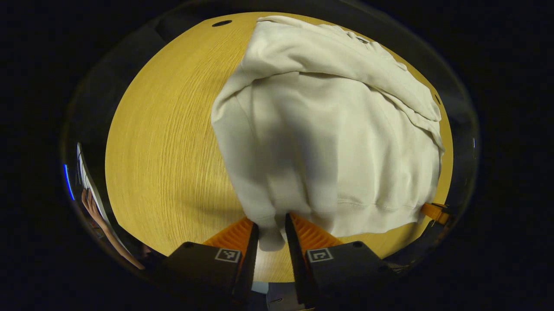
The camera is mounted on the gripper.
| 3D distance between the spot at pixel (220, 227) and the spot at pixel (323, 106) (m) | 0.196 |
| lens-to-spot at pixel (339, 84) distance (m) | 0.125 |
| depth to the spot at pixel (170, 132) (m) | 0.133 |
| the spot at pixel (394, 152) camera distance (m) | 0.130 |
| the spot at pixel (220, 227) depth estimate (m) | 0.142 |
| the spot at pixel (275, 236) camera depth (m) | 0.130 |
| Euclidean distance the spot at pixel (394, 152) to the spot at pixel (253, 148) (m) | 0.174 |
